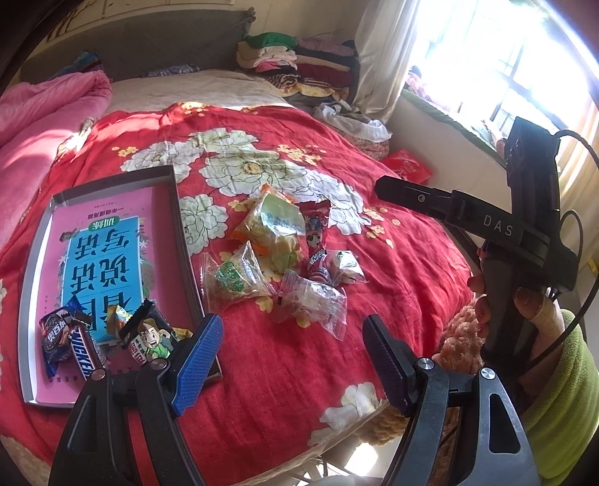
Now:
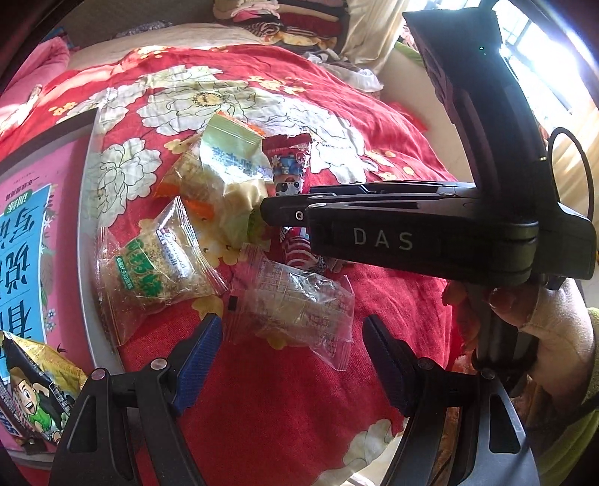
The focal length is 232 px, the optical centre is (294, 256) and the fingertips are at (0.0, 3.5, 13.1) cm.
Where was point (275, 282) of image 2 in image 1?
[303, 288]
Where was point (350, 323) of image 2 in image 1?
[344, 313]
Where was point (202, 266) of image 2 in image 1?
[262, 280]
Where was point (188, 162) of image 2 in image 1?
[252, 219]
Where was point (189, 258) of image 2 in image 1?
[257, 274]
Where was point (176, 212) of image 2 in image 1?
[248, 250]
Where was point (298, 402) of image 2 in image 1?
[314, 357]
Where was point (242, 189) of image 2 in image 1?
[285, 240]
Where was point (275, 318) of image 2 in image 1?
[303, 305]
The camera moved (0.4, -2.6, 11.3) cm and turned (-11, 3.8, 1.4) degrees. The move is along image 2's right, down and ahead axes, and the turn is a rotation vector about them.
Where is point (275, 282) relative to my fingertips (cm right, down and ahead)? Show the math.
Match in image 1: (303, 288)
Lens distortion: small
Corrected for the turn = (303, 288) rotated by (11, -3.8, -1.4) degrees = (288, 243)
Parallax in y = 243 - 282 = -39 px
Pixels from centre = 243 - 256 = -13 px
Depth = (focal length * move down - pixels from centre * move ahead) / parallax = (232 * (-2.6) - (-13) * 11.3) / (-39) = (-603.2 - (-146.9)) / (-39) = -456.3 / (-39) = 11.7 cm
Right of the camera = (x - centre x) * depth / focal length = (275 - 294) * 11.7 / 232 = -1.0 cm
Down from the camera = (y - centre y) * depth / focal length = (282 - 256) * 11.7 / 232 = 1.3 cm
Offset = (right, down, depth) - fingertips = (-1.0, 1.3, 11.7) - (0.0, 3.5, 13.1) = (-1.0, -2.2, -1.4) cm
If I closed now, would that point be between the fingertips? no
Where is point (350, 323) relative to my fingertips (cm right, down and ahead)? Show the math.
Match in image 1: (344, 313)
Lens distortion: small
Corrected for the turn = (344, 313) rotated by (11, -3.8, -1.4) degrees = (328, 266)
Parallax in y = 266 - 323 = -57 px
Pixels from centre = 266 - 256 = 10 px
Depth = (focal length * move down - pixels from centre * move ahead) / parallax = (232 * (-2.6) - 10 * 11.3) / (-57) = (-603.2 - 113) / (-57) = -716.2 / (-57) = 12.6 cm
Right of the camera: about 3.2 cm
Down from the camera: about 3.8 cm
Offset = (right, down, depth) - fingertips = (3.2, 3.8, 12.6) - (0.0, 3.5, 13.1) = (3.2, 0.3, -0.5) cm
If I closed now, would that point be between the fingertips? maybe
